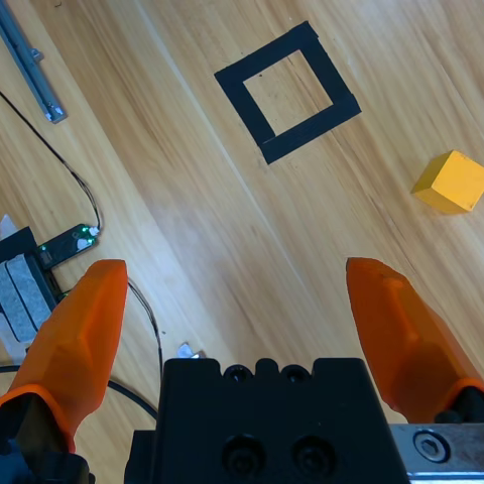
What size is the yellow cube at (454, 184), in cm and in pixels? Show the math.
True span: about 5.0 cm
Opposite edges: (427, 167), (478, 200)
Span in pixels = sqrt((478 - 427)^2 + (200 - 167)^2) = 61 px
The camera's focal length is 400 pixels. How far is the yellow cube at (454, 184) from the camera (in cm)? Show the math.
Distance from the camera = focal length * true span / span in pixels = 400 * 5.0 / 61 = 32.8 cm
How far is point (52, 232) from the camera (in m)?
0.377
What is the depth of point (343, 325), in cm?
37.0
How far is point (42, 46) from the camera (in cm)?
38.0
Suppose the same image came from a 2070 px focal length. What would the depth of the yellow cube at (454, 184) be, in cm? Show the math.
Distance from the camera = focal length * true span / span in pixels = 2070 * 5.0 / 61 = 169.7 cm
